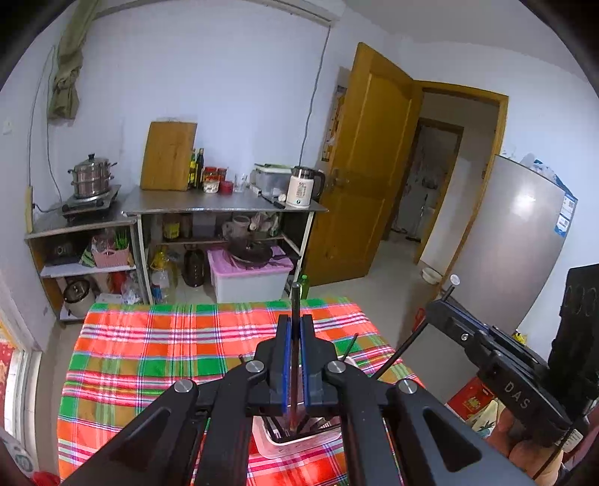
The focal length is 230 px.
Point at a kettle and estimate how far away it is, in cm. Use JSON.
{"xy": [300, 189], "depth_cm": 128.9}
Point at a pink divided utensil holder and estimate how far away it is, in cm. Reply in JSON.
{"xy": [107, 258], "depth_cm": 88.2}
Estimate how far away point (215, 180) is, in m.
1.333
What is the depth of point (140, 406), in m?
0.264
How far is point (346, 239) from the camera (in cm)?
184.4
